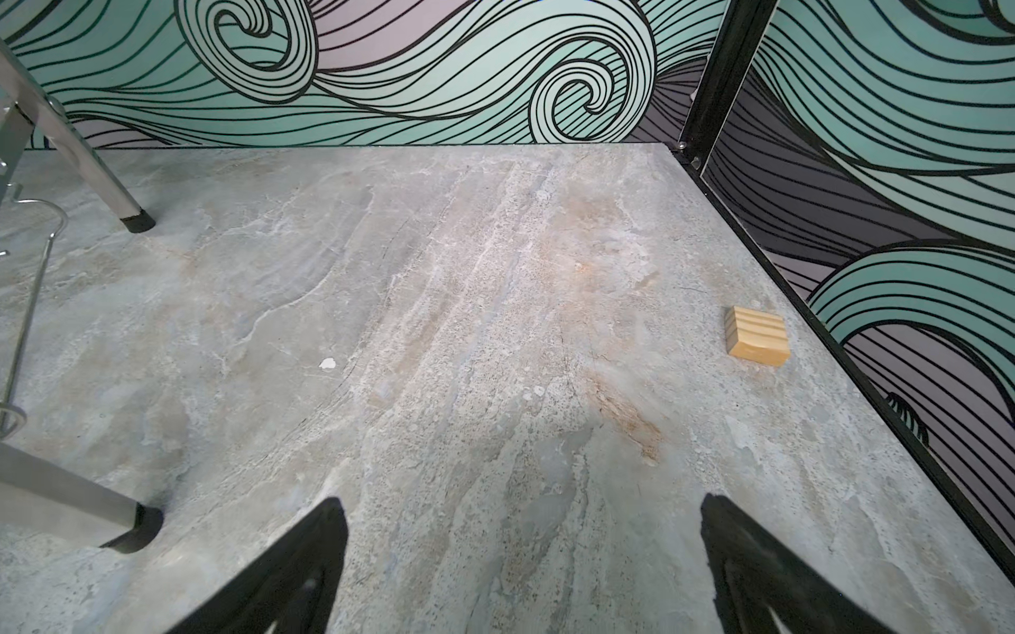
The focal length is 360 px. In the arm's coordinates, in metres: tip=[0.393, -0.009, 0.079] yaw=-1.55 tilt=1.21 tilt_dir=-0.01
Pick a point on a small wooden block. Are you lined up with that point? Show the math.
Small wooden block: pixel (756, 331)
Spot straight below the gripper: (505, 568)
Offset right in the picture ≈ 0.152 m
Offset up in the picture ≈ 0.113 m
Picture right, in the arm's axes = (cos(yaw), sin(yaw)) = (cos(-1.55), sin(-1.55)) = (0.021, -1.000)
Picture up, in the arm's axes = (-sin(yaw), cos(yaw)) = (1.000, 0.021)
Move = offset right × picture right + offset up × picture up = 0.152 × (0.021, -1.000) + 0.113 × (1.000, 0.021) = (0.116, -0.150) m
Target = tip + move = (0.393, -0.009) + (0.116, -0.150) = (0.509, -0.159) m
Length of the move = √(0.116² + (-0.150)²) = 0.190 m
Lined up (within 0.02 m)? 0.190 ≥ 0.02, so no
